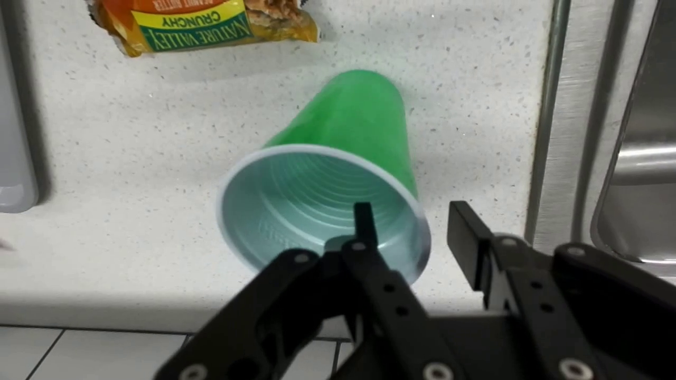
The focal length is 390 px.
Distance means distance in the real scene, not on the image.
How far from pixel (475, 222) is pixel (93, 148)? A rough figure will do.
approx 31cm
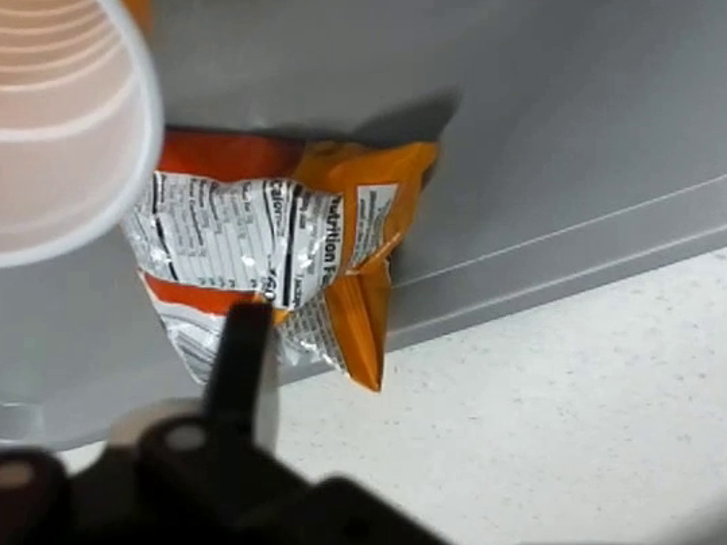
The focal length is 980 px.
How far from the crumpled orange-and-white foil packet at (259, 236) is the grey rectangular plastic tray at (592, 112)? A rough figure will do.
approx 12cm
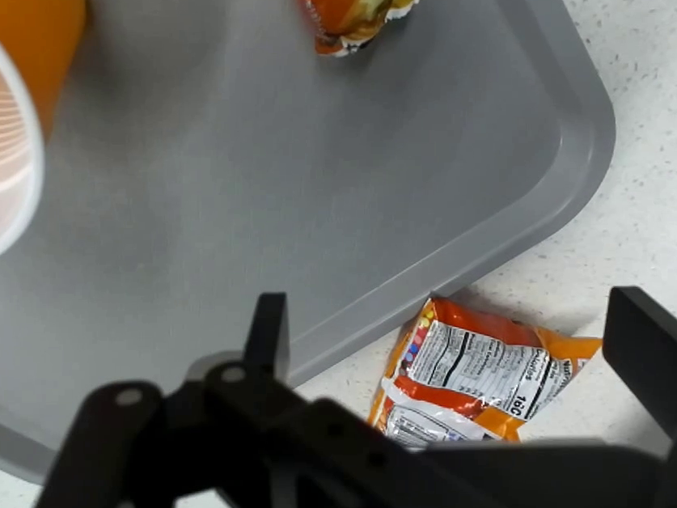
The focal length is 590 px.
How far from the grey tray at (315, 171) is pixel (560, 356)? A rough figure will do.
approx 18cm
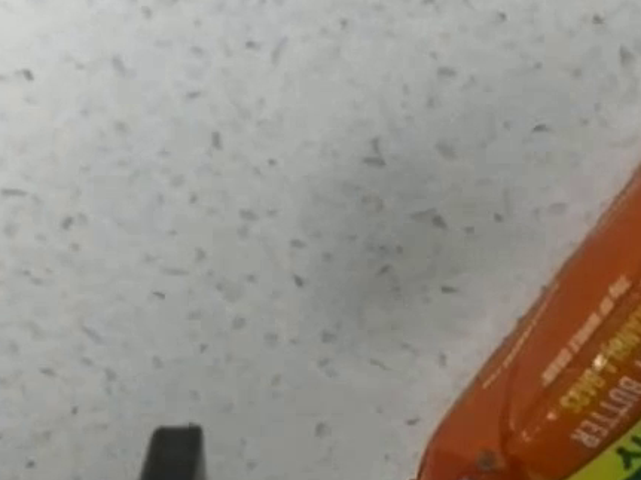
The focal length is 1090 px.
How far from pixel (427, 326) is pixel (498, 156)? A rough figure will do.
approx 4cm
